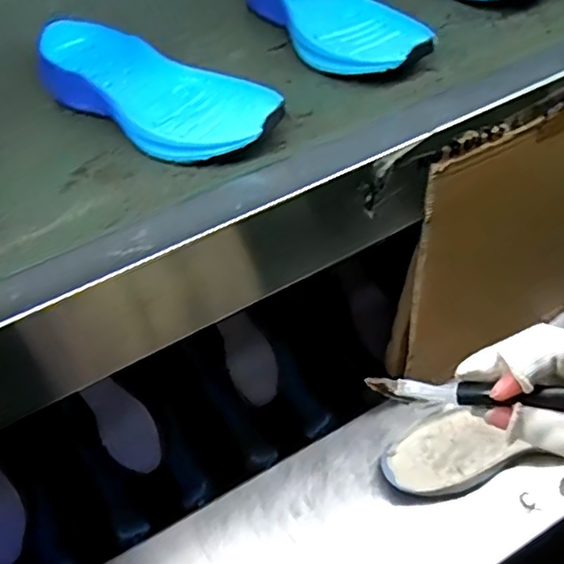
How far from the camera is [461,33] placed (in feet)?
1.904

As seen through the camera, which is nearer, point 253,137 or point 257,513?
point 253,137

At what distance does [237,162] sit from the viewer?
1.542 feet

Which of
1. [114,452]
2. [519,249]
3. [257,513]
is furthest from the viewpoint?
[519,249]

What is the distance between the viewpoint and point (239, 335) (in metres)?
0.887

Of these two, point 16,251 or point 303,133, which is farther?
point 303,133

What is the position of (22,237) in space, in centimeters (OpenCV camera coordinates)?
(-18.4, -3.1, 42.7)

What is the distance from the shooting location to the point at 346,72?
529 mm

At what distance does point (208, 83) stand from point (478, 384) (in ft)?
1.078

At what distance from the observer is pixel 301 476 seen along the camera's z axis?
736 millimetres

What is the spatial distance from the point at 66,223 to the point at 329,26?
0.306 meters

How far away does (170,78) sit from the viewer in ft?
1.709

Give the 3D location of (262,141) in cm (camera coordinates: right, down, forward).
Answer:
(-1.5, -11.0, 48.0)

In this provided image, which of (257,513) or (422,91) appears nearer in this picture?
(422,91)

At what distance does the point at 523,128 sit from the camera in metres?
0.531

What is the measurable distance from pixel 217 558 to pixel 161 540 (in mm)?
72

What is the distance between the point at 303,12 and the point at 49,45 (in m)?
0.228

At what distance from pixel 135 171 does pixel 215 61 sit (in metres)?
0.170

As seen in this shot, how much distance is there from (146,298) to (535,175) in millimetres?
602

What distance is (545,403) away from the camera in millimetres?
333

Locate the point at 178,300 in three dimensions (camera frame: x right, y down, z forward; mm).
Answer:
(-135, 25, 784)

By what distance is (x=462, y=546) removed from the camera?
67.7cm

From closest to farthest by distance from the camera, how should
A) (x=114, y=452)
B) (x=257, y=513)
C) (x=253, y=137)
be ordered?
(x=253, y=137) < (x=257, y=513) < (x=114, y=452)
